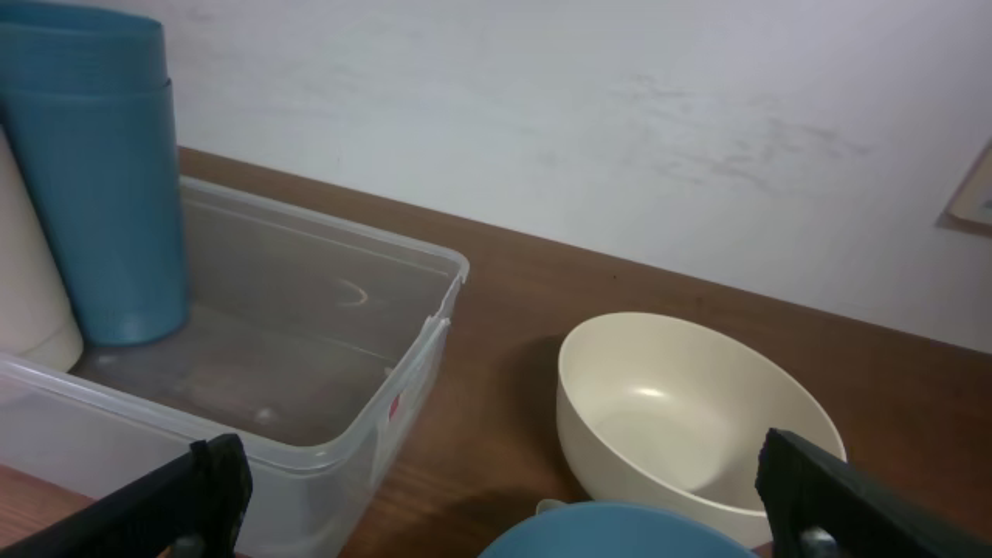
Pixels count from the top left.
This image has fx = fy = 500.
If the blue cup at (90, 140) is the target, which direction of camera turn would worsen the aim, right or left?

right

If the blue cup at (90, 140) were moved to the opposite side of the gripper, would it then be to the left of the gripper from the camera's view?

no

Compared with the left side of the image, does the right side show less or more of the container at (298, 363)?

less

